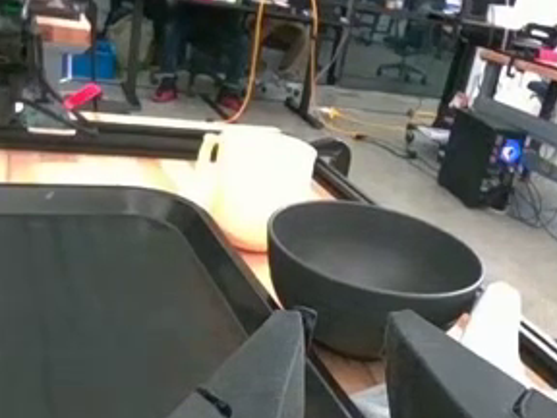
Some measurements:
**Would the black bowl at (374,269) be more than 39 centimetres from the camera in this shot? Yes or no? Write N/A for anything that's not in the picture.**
Yes.

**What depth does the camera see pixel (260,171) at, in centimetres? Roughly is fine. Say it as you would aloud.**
Fifty-five centimetres.

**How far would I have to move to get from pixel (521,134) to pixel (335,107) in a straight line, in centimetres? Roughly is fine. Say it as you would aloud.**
Two hundred thirteen centimetres.

